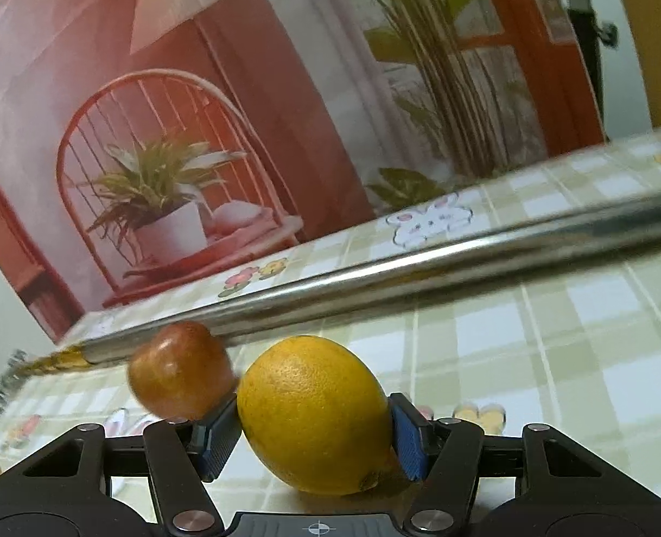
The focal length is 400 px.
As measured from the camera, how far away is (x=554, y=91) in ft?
1.542

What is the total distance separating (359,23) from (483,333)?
0.460 meters

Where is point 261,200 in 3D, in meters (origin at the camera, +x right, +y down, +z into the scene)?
(-0.108, -0.108, 0.628)

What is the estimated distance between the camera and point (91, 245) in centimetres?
69.6

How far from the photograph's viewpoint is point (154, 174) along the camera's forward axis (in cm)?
61.5

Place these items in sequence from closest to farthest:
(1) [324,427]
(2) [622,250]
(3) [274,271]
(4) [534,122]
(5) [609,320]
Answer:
(1) [324,427] → (5) [609,320] → (2) [622,250] → (3) [274,271] → (4) [534,122]

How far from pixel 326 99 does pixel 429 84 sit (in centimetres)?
14.3

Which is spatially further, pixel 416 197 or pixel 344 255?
pixel 416 197

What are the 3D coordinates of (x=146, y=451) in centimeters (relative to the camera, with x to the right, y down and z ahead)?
(-4.2, 4.1, 7.9)

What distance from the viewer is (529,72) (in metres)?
0.465

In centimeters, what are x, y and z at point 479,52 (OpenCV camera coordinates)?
(20.0, -29.4, 46.7)

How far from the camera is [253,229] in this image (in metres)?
0.653

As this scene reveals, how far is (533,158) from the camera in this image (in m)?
0.520

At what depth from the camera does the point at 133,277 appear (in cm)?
72.7

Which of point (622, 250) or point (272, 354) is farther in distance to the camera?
point (622, 250)

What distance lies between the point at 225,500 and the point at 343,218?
501 millimetres

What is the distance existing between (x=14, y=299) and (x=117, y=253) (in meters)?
0.769

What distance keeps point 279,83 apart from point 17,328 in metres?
1.231

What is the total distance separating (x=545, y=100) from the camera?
1.567ft

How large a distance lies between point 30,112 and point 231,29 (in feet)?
1.375

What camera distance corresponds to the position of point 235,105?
551 millimetres

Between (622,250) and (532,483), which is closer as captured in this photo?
(532,483)

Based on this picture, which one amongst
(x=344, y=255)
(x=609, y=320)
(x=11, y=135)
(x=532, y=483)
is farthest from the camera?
(x=11, y=135)
